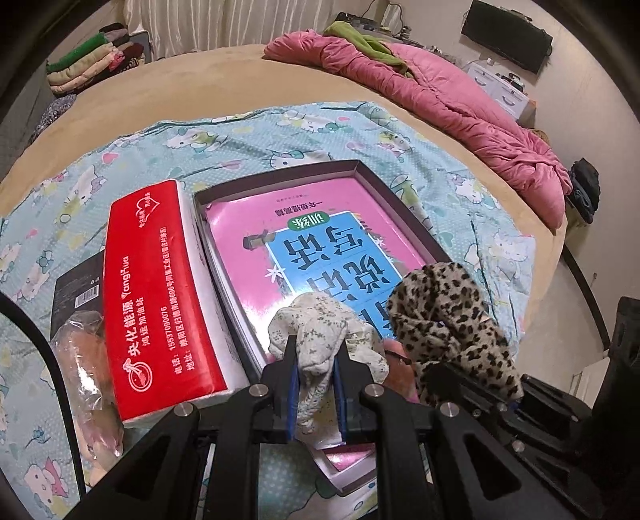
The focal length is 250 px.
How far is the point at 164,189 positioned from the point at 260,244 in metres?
0.110

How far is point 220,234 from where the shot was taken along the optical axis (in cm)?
23.4

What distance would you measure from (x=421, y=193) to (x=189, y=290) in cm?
35.1

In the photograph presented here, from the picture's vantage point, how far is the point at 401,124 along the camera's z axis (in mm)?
446

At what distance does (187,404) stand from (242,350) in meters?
0.111

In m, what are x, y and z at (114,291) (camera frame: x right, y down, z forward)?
(-0.127, 0.007, 0.114)

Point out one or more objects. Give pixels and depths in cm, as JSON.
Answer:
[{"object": "floral cloth", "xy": [320, 340], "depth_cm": 10.2}, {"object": "tissue pack", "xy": [160, 288], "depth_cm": 12.1}]

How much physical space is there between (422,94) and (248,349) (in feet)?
2.597

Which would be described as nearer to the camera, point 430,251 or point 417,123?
point 430,251

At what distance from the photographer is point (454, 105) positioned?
0.499 metres

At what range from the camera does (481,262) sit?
0.291 m

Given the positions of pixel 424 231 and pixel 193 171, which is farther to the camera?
pixel 193 171

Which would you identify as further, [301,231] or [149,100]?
[149,100]

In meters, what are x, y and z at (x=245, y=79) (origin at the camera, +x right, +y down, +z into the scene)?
(-0.216, -0.596, 0.528)

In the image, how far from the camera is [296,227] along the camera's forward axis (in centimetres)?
26.1

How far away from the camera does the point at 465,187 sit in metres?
0.381

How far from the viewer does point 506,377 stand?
0.093 m

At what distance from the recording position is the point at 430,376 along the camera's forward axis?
0.123m
